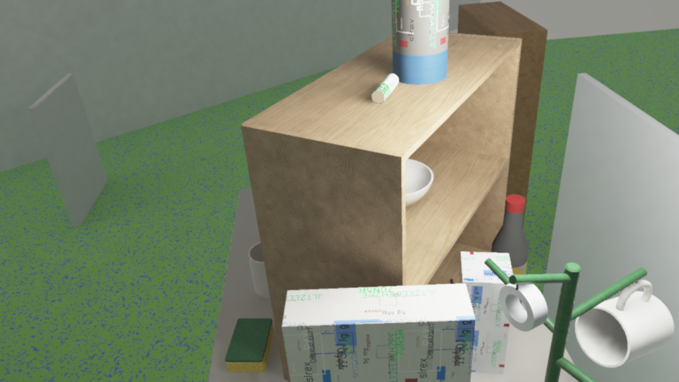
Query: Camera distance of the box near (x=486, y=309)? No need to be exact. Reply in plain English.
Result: From the look of it, the box near (x=486, y=309) is 0.80 m from the camera.
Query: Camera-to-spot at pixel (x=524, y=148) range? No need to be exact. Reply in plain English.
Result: Looking through the camera, the spot at pixel (x=524, y=148) is about 2.02 m away.
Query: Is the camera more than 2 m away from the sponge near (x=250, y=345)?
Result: no
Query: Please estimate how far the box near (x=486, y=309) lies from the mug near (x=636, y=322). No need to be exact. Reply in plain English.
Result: Straight-line distance, the box near (x=486, y=309) to the mug near (x=636, y=322): 0.19 m.
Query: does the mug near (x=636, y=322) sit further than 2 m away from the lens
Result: no
